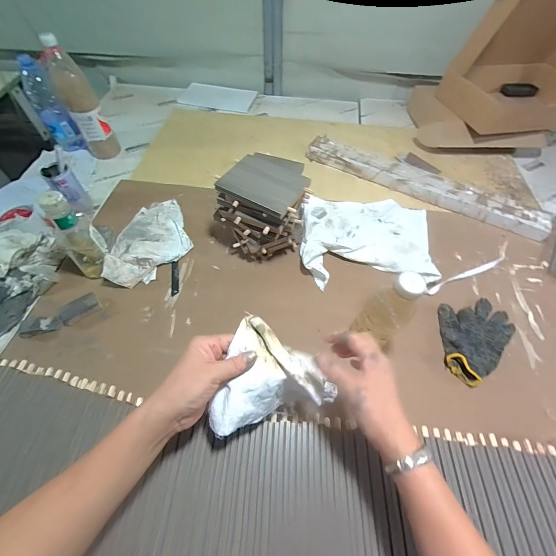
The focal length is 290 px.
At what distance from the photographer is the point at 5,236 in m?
0.613

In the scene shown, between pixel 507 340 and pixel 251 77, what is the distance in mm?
1317

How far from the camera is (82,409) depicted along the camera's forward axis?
0.387m

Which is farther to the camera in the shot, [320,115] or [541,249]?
[320,115]

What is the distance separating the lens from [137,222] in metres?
0.679

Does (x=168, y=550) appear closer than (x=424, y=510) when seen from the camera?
No

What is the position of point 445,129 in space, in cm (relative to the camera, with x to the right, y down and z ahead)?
(51.9, -46.3, 90.3)

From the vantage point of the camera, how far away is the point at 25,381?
402 millimetres

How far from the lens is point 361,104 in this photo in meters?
1.150

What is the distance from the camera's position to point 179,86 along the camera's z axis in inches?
45.15

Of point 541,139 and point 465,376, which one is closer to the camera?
point 465,376

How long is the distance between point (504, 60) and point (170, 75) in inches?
47.67

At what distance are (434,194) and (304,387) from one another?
69.3cm

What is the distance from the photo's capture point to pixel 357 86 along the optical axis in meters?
1.142

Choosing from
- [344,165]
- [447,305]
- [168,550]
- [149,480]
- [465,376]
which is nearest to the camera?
[168,550]

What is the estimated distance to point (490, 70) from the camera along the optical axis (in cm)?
96.8

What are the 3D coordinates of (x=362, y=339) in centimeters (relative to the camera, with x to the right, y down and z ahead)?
(10.0, 7.3, 34.2)

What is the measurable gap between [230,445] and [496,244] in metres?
0.772

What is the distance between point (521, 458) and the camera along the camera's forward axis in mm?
372

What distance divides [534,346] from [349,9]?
1150 millimetres

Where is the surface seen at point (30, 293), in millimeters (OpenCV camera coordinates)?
(-529, 32, 607)

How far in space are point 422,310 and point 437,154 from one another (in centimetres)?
63.4

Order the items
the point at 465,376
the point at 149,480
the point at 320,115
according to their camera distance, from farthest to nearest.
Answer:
the point at 320,115 > the point at 465,376 > the point at 149,480
